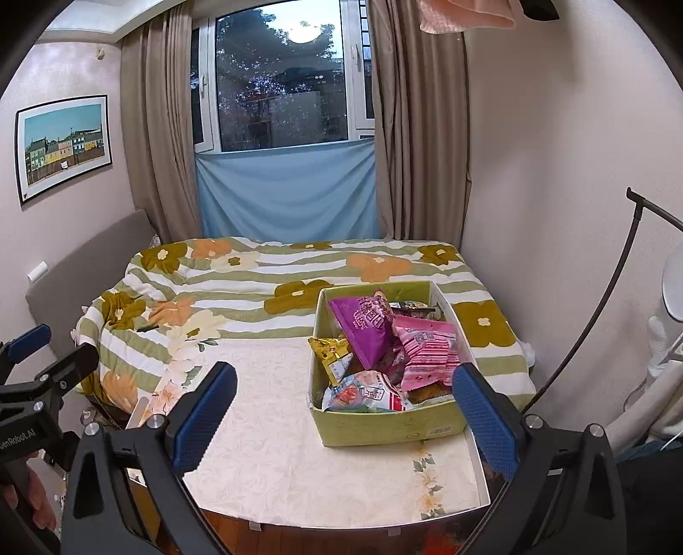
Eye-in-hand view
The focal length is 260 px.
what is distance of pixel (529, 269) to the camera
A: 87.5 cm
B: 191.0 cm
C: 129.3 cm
A: 87.5 cm

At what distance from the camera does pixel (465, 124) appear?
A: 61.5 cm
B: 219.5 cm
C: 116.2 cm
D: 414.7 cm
C: 116.2 cm

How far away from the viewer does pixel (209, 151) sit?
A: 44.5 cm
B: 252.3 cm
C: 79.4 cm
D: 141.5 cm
D: 141.5 cm

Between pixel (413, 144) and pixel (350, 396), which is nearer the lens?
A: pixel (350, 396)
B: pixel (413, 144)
A: pixel (350, 396)

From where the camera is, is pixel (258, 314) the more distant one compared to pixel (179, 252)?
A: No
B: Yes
A: No

